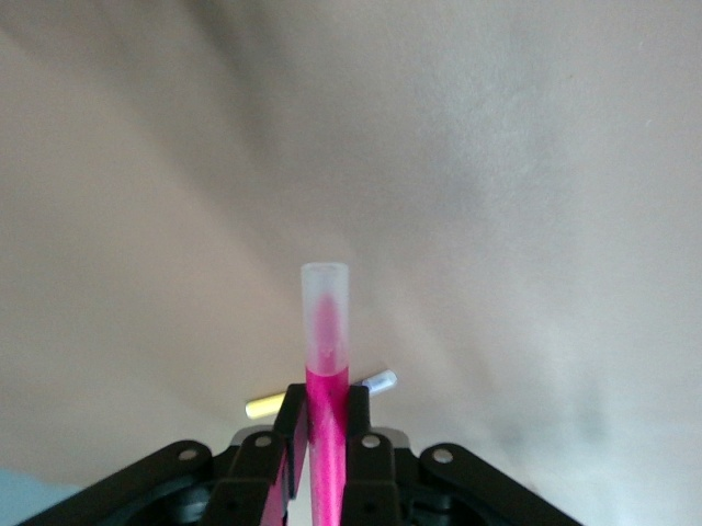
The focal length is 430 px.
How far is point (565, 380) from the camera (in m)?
0.439
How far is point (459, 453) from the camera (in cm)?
11.1
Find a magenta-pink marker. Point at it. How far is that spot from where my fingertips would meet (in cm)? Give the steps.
Where the fingertips would meet: pixel (327, 428), depth: about 16.4 cm
Magenta-pink marker: pixel (325, 279), depth: about 14.0 cm
Forward = object depth - fingertip depth = 14.0 - 16.4 = -2.4 cm
Right of the fingertips: about 0.1 cm
Down from the fingertips: about -5.8 cm
Distance = sqrt(forward^2 + right^2 + down^2) = sqrt((-2.4)^2 + 0.1^2 + (-5.8)^2) = 6.3 cm
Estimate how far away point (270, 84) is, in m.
0.233
